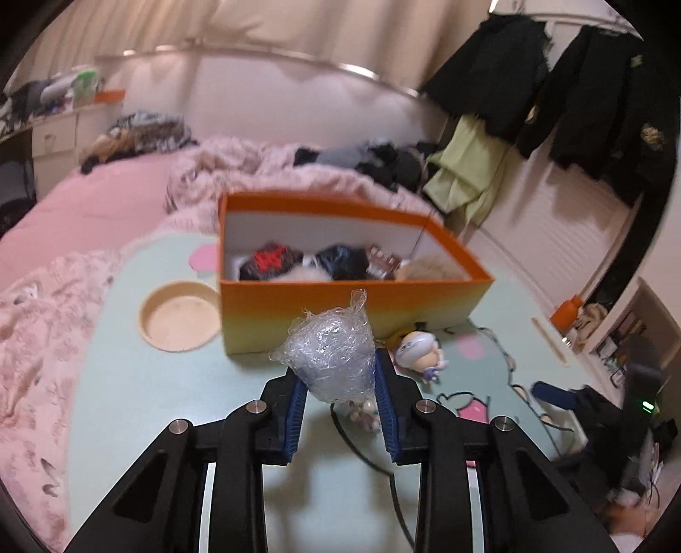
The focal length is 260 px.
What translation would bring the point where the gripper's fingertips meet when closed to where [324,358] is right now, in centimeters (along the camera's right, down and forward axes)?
(-0.6, -0.5, -2.2)

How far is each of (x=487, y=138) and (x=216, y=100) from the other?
1276 mm

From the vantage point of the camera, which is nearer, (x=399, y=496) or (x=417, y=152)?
(x=399, y=496)

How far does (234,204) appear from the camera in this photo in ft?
0.718

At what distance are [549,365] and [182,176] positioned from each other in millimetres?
763

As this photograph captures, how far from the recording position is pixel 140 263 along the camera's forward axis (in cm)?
20.8

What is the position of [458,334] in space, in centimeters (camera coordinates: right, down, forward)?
(12.7, 4.8, 25.7)

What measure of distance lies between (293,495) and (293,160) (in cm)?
104.3

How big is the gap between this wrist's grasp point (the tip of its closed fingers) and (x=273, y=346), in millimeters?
67

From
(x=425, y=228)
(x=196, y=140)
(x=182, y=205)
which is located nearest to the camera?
(x=425, y=228)

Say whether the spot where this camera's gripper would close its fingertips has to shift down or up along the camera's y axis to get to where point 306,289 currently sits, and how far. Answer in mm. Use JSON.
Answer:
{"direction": "up", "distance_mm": 35}

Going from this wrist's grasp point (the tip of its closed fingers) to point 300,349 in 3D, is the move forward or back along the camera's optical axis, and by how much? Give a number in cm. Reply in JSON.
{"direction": "back", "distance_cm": 2.1}

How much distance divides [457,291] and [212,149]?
73.6 centimetres

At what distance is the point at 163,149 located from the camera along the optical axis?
0.919m

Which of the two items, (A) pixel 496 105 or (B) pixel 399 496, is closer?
(B) pixel 399 496

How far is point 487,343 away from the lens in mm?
258

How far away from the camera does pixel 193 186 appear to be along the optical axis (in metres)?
0.473

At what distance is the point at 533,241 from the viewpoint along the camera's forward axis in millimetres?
797

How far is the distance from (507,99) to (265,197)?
0.976 meters

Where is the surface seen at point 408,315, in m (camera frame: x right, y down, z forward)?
(0.055, 0.021, 0.204)

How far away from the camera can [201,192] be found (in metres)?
0.469

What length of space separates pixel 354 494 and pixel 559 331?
846 mm

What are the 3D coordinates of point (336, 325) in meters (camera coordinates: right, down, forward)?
(-0.001, 0.016, 0.117)

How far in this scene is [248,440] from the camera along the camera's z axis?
59 millimetres

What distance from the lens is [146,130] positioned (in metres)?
0.795

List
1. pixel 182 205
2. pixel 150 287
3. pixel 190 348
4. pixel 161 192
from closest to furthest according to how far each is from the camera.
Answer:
pixel 190 348, pixel 150 287, pixel 182 205, pixel 161 192
